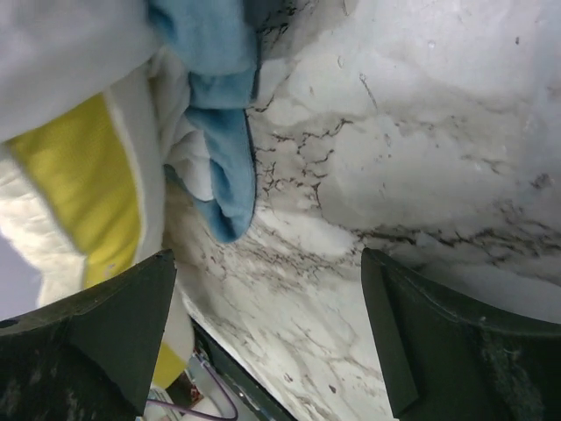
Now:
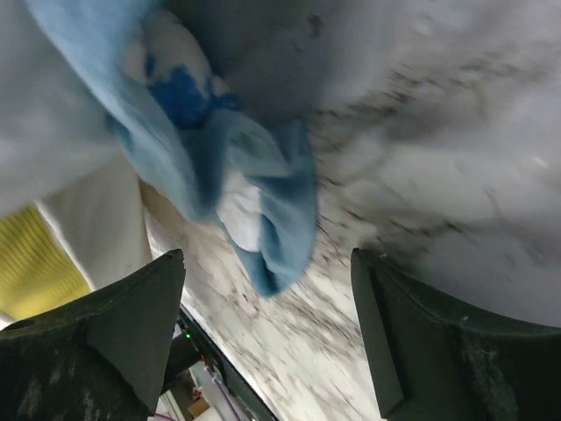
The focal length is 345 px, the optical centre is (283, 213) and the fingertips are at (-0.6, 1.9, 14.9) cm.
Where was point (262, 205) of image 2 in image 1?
[208, 149]
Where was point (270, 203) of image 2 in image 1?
[212, 145]
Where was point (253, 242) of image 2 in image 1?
[207, 189]
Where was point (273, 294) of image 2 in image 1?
[232, 241]
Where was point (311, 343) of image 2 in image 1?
[270, 285]
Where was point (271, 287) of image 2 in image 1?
[228, 233]
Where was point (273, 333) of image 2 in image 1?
[240, 288]
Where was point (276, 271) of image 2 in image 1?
[231, 216]
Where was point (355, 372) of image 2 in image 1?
[307, 301]
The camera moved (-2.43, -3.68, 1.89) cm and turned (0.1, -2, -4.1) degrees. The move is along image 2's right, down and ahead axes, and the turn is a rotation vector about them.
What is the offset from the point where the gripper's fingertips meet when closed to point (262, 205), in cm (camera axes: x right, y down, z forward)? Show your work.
In image 1: (208, 149)
Lens distortion: small
Corrected for the turn = (208, 149) rotated by (-0.1, 2, 4.1) degrees = (225, 145)
Shift in y = 145 - 205 = -60 px
Pixels from centre = 145 - 213 = -68 px
Depth = (focal length * move down - pixels from centre * move ahead) / shift = (345 * (-3.68) - (-68) * 1.89) / (-60) = (-1269.6 - (-128.52)) / (-60) = -1141.08 / (-60) = 19.0 cm
Right of the camera = (x - centre x) * depth / focal length = (262 - 283) * 19.0 / 345 = -1.2 cm
Down from the camera = (y - centre y) * depth / focal length = (205 - 213) * 19.0 / 345 = -0.4 cm
From the fingertips = (right, down, depth) - fingertips = (-1.2, -0.4, 19.0) - (-0.6, 1.9, 14.9) = (-0.6, -2.3, 4.1) cm
If I closed now, would that point be between the fingertips? no
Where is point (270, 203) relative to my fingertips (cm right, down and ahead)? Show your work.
In image 1: (212, 145)
Lens distortion: small
Corrected for the turn = (212, 145) rotated by (-0.1, 2, 4.1) degrees = (229, 142)
Shift in y = 142 - 203 = -61 px
Pixels from centre = 142 - 213 = -71 px
Depth = (focal length * move down - pixels from centre * move ahead) / shift = (345 * (-3.68) - (-71) * 1.89) / (-61) = (-1269.6 - (-134.19)) / (-61) = -1135.41 / (-61) = 18.6 cm
Right of the camera = (x - centre x) * depth / focal length = (270 - 283) * 18.6 / 345 = -0.7 cm
Down from the camera = (y - centre y) * depth / focal length = (203 - 213) * 18.6 / 345 = -0.5 cm
From the fingertips = (right, down, depth) - fingertips = (-0.7, -0.5, 18.6) - (-0.6, 1.9, 14.9) = (-0.1, -2.4, 3.7) cm
If I closed now, would that point be between the fingertips? no
